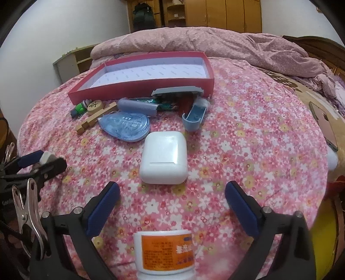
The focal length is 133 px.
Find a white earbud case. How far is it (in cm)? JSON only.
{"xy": [162, 158], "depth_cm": 11.3}
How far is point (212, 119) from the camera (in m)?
0.160
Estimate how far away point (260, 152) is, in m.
0.125
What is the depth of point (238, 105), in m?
0.177
